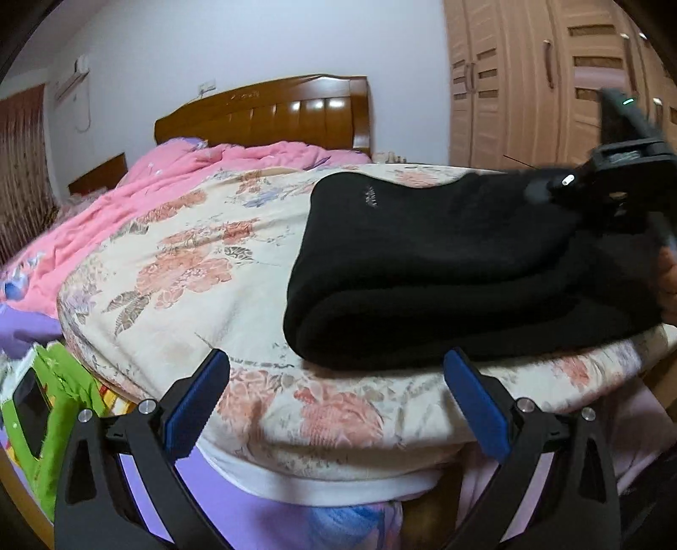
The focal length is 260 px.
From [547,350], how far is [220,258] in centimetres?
28.7

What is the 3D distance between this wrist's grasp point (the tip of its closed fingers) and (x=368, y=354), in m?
0.02

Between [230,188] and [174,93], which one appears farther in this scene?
[174,93]

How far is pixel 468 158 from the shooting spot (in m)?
1.38

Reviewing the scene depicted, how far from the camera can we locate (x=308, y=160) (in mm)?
1165

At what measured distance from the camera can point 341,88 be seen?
1.45 m

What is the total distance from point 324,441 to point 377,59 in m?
2.09

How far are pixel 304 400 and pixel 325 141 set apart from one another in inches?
69.29

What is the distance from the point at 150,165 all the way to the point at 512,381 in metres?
1.77

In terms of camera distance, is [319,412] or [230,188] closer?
[319,412]

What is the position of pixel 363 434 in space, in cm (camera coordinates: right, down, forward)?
(1.4, 7.9, 11.6)

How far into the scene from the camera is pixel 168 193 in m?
0.73

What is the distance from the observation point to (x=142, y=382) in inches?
5.59

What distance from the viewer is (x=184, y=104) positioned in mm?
1529

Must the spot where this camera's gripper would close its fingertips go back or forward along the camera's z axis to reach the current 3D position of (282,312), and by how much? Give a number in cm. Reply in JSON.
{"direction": "forward", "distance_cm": 5.6}

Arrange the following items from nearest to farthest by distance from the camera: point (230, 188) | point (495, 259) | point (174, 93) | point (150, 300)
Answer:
point (495, 259) → point (150, 300) → point (230, 188) → point (174, 93)

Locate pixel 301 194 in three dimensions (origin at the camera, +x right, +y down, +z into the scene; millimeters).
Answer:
(-61, -143, 423)

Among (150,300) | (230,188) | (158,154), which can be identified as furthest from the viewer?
(158,154)

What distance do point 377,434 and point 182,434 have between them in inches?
3.69

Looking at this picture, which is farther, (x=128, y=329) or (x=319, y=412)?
(x=128, y=329)

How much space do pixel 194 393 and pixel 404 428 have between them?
0.10 meters

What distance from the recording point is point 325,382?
0.14 m

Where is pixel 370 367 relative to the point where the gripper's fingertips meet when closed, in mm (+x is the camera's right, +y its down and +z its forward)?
(19, 13, 7)

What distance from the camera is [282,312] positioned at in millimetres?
187

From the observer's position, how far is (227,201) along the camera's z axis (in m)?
0.44

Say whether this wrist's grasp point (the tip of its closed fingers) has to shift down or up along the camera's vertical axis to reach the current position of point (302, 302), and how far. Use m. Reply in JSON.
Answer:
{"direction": "up", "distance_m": 0.024}

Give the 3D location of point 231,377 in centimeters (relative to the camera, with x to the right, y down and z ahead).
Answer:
(-6.5, 6.0, 14.4)
